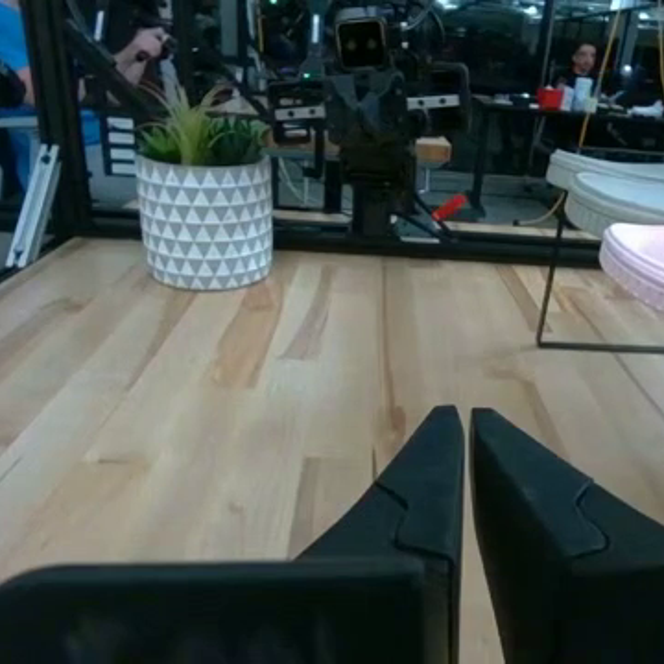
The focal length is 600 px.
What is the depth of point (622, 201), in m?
0.33
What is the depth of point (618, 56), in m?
4.37
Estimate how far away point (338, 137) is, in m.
0.56
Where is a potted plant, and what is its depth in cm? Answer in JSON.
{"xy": [205, 187], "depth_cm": 56.4}
